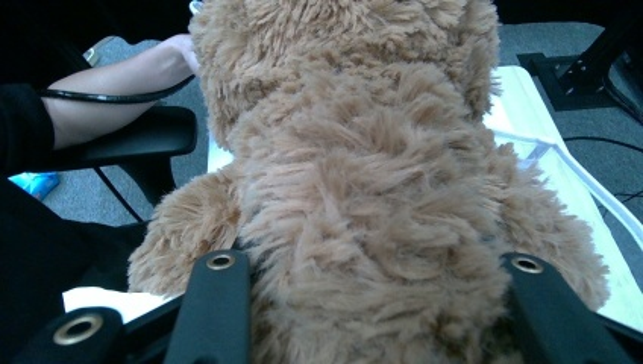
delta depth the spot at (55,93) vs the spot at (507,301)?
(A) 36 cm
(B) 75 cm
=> (A) 36 cm
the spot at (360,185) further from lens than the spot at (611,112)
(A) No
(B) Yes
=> (A) No
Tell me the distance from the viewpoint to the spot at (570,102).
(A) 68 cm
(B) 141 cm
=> (B) 141 cm
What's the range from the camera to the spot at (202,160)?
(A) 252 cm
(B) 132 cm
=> (B) 132 cm
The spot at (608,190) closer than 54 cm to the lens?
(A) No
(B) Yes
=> (A) No
